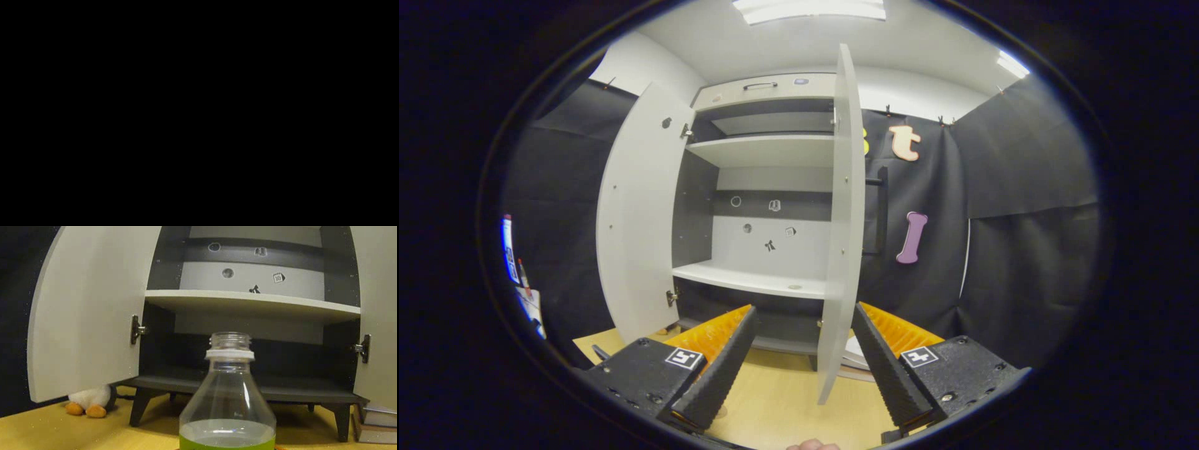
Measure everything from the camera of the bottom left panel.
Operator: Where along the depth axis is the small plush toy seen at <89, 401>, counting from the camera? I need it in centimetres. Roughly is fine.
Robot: 46 centimetres, roughly.
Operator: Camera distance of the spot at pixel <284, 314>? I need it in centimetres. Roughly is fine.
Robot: About 49 centimetres.
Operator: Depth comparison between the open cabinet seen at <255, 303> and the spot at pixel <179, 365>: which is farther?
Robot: The spot at pixel <179, 365> is more distant.
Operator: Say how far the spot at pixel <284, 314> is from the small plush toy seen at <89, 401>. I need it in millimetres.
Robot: Approximately 544 millimetres.
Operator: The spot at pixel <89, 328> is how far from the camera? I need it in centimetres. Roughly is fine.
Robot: About 27 centimetres.
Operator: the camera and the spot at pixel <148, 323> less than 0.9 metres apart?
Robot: yes
